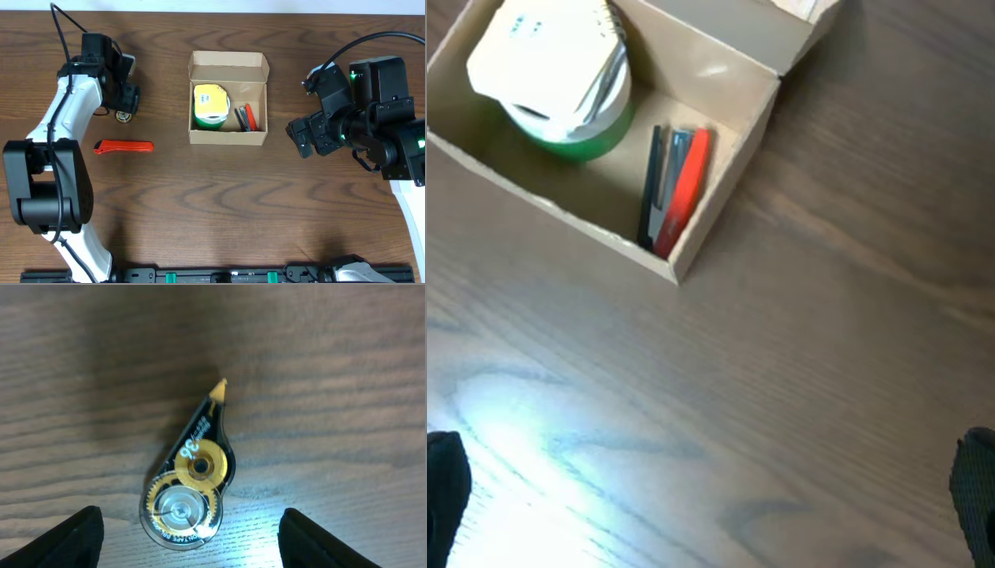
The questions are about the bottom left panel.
| the tape dispenser located at (187,484) span | 9.5 cm. |
| the tape dispenser located at (187,484) real width | 3.9 cm. |
